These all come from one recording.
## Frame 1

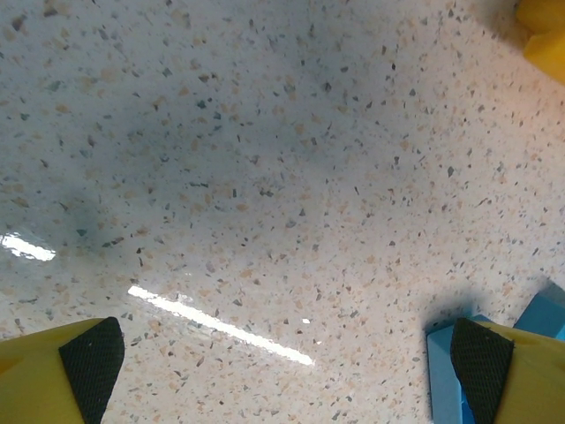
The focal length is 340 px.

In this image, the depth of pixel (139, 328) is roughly 4.9 inches.
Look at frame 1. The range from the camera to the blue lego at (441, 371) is 6.4 inches.
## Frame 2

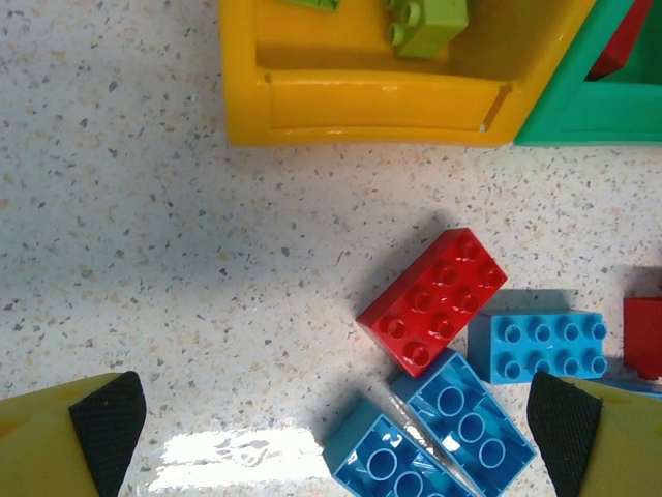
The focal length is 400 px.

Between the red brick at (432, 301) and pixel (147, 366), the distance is 4.7 inches.
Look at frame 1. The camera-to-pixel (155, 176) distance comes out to 4.5 inches.
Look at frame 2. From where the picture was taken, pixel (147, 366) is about 6.4 inches away.
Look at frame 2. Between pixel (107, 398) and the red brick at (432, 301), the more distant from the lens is the red brick at (432, 301).
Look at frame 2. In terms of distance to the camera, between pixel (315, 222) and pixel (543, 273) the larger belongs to pixel (543, 273).
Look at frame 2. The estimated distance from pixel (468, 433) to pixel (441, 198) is 4.3 inches.
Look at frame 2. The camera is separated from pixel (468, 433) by 6.9 inches.
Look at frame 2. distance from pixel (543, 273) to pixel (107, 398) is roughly 8.1 inches
